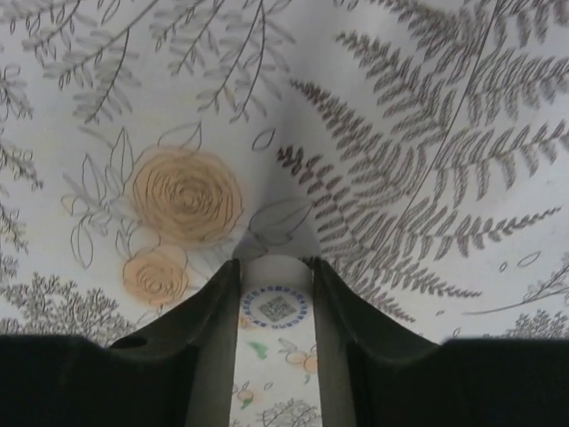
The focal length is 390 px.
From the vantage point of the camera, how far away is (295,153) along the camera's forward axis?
128mm

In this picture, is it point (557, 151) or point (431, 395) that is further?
point (557, 151)

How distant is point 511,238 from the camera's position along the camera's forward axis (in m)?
0.143

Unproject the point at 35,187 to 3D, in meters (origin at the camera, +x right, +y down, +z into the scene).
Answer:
(-0.089, -0.009, 0.138)

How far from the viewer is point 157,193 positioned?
0.138 metres

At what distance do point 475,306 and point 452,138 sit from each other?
0.249 feet

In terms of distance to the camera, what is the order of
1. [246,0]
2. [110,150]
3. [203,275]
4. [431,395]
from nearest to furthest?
[431,395], [246,0], [110,150], [203,275]

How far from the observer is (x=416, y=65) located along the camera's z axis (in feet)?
0.373

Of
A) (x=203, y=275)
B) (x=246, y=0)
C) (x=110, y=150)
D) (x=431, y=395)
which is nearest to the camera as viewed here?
(x=431, y=395)

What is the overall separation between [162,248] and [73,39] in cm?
7.6

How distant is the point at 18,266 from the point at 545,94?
199 mm

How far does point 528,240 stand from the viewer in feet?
0.469

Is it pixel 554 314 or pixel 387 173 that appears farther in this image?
pixel 554 314

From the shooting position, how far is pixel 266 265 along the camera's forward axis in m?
0.140

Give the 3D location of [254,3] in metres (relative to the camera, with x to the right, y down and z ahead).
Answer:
(-0.008, -0.057, 0.107)

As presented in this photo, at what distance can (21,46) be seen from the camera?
0.374ft

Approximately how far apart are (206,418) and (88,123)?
0.324ft

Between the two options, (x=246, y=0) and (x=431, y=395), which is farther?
(x=246, y=0)

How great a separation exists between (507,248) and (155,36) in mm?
140

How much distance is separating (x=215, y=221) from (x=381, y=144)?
0.210ft

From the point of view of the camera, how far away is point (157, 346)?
0.070 metres

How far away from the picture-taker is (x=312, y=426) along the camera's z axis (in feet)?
0.680

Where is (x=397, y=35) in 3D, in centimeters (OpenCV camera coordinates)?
(3.2, -5.0, 11.0)
